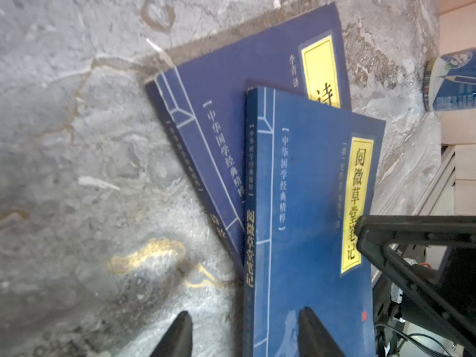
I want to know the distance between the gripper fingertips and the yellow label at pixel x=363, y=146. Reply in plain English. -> Straight-line range from the fingertips to the yellow label at pixel x=363, y=146: 13.4 centimeters.
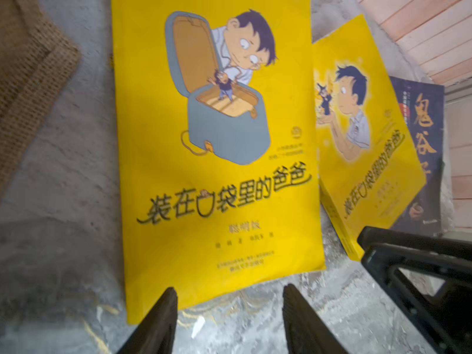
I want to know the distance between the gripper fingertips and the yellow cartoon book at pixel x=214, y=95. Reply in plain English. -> Straight-line range from the fingertips to the yellow cartoon book at pixel x=214, y=95: 11.1 centimeters.
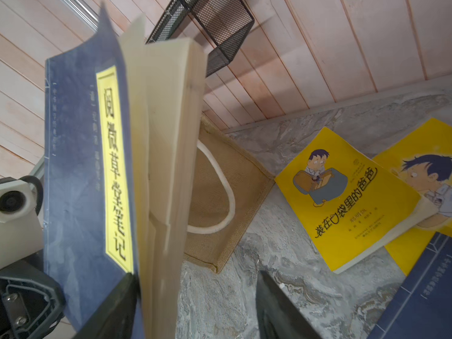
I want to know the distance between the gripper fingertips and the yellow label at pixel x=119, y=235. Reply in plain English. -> Straight-line range from the fingertips to the yellow label at pixel x=119, y=235: 4.6 centimeters.
